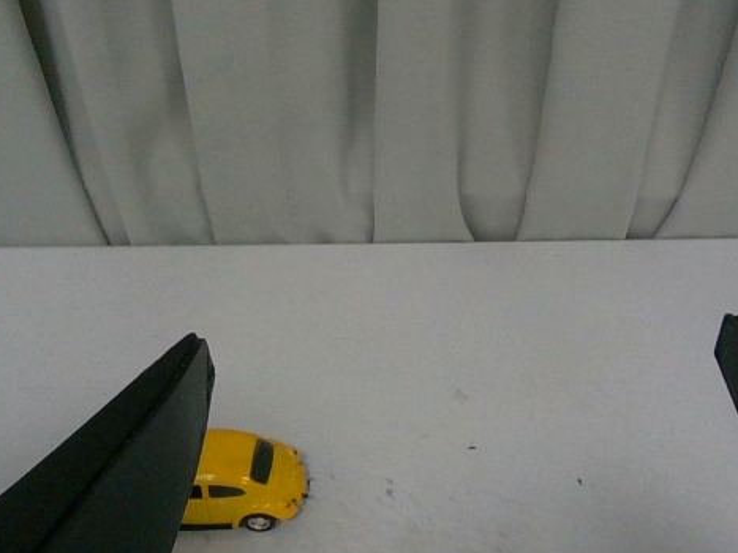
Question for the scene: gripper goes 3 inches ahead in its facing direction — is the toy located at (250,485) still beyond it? yes
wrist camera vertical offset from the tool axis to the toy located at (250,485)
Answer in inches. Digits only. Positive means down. +8.6
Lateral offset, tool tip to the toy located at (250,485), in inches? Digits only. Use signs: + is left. +3.1
